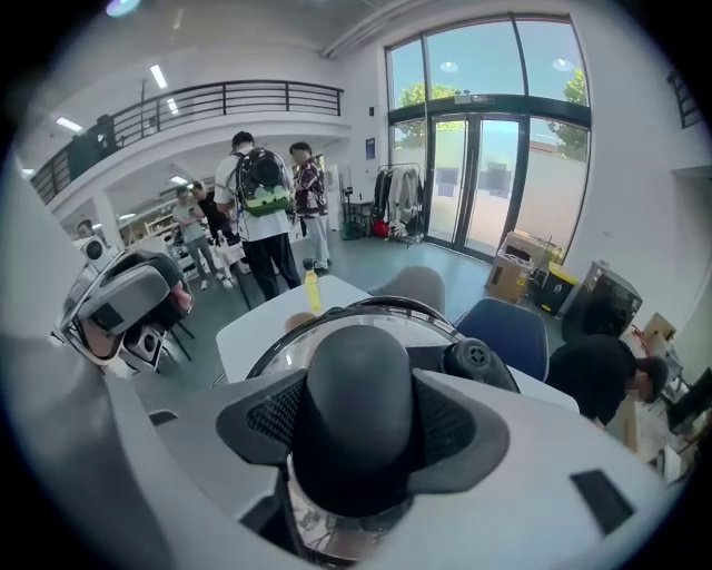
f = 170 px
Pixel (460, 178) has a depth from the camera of 2.54 meters.
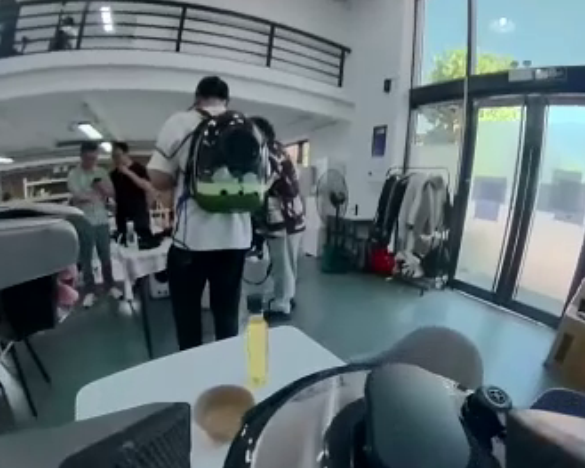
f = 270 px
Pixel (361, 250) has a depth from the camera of 4.37 meters.
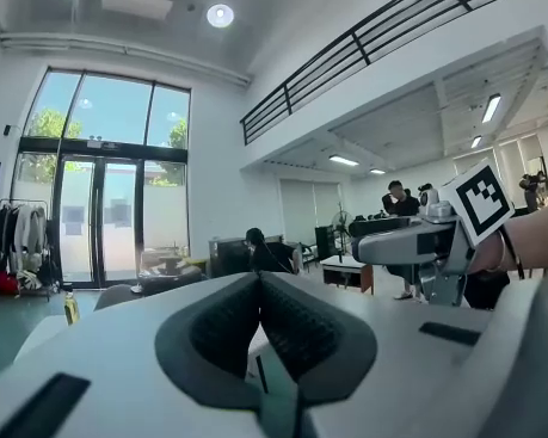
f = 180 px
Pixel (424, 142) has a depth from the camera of 4.16 meters.
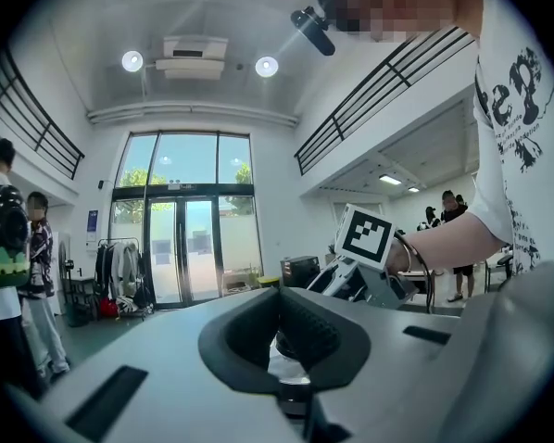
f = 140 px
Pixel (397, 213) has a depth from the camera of 5.81 meters.
